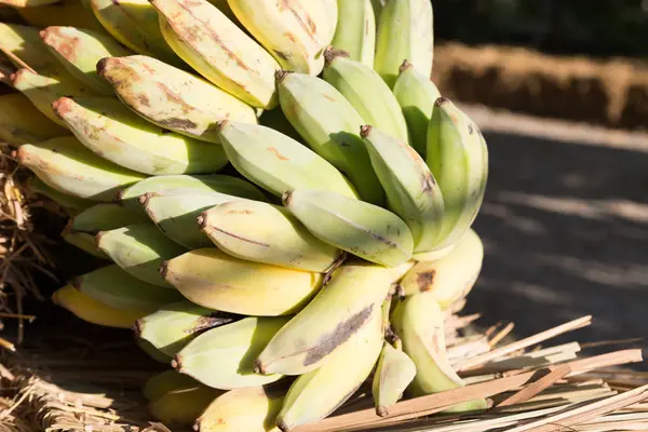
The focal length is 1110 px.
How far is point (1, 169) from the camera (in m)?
0.859
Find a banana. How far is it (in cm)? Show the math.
Pixel: (136, 138)
Endpoints: (52, 106), (218, 169)
Size in pixels = √((218 - 52)² + (169 - 106)²) = 178 px
True size ≈ 12.5 cm
Distance = focal length · true size / size in pixels = 1110 · 12.5 / 178 = 77.9 cm
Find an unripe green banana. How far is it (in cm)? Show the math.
Pixel: (172, 96)
Endpoints: (96, 66), (256, 122)
Size in pixels = √((256 - 96)² + (122 - 66)²) = 170 px
True size ≈ 11.6 cm
Distance = focal length · true size / size in pixels = 1110 · 11.6 / 170 = 75.7 cm
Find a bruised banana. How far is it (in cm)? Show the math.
Pixel: (240, 283)
Endpoints: (161, 270), (314, 295)
Size in pixels = √((314 - 161)² + (295 - 270)²) = 155 px
True size ≈ 10.3 cm
Distance = focal length · true size / size in pixels = 1110 · 10.3 / 155 = 73.8 cm
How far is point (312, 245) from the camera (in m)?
0.737
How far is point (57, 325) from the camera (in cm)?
98.1
